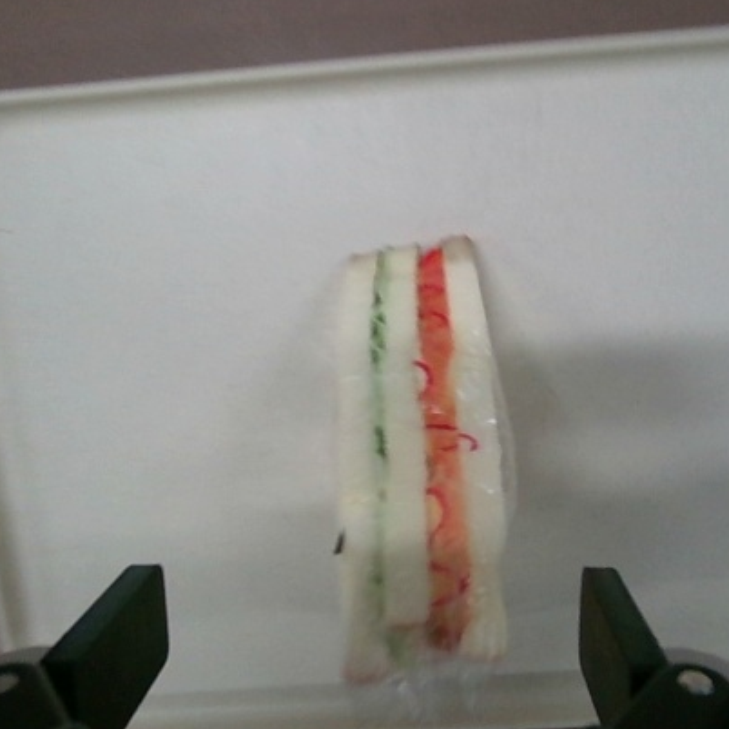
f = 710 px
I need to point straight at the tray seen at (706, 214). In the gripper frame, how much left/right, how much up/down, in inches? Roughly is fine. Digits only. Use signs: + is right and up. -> [+5, +3]
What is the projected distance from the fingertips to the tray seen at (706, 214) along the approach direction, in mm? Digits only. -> 114
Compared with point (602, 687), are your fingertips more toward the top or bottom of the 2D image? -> top
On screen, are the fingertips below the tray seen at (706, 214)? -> yes
